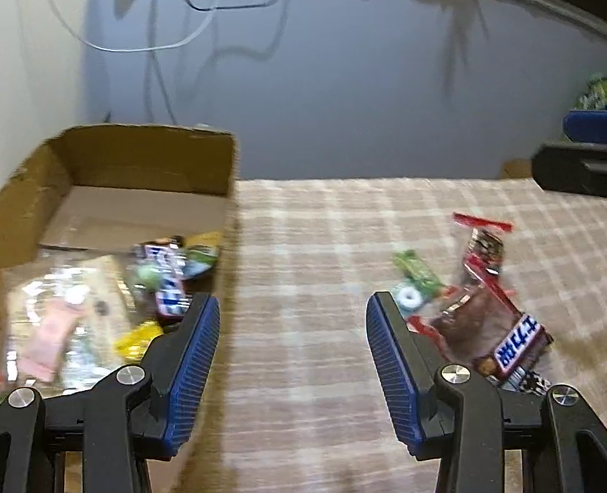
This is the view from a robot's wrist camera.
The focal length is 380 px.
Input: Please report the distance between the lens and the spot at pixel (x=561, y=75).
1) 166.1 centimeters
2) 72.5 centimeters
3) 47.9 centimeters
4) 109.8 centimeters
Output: 2) 72.5 centimeters
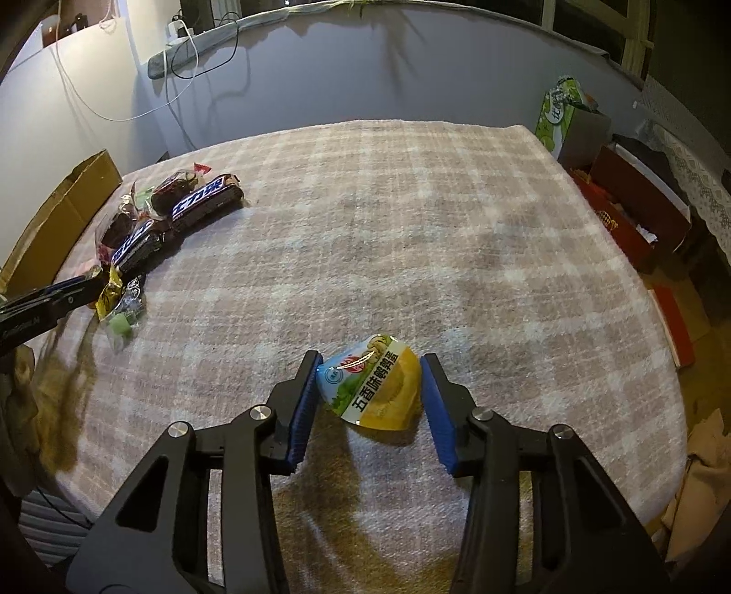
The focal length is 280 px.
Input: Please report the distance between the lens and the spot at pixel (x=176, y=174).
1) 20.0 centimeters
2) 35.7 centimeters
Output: 1) 20.0 centimeters
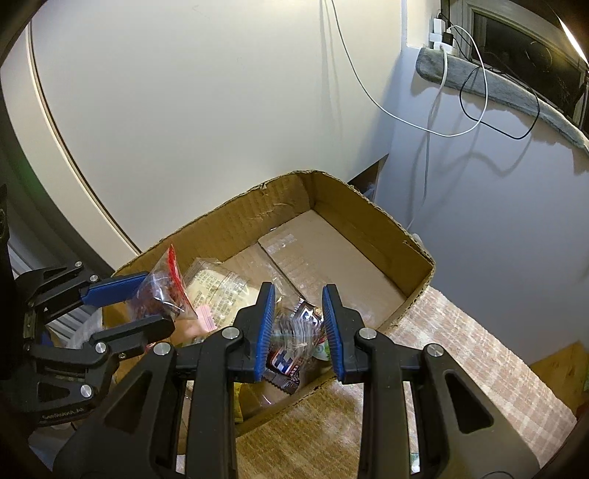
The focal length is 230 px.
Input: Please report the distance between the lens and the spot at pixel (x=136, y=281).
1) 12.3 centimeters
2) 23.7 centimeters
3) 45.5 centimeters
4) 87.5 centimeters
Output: 1) 12.3 centimeters
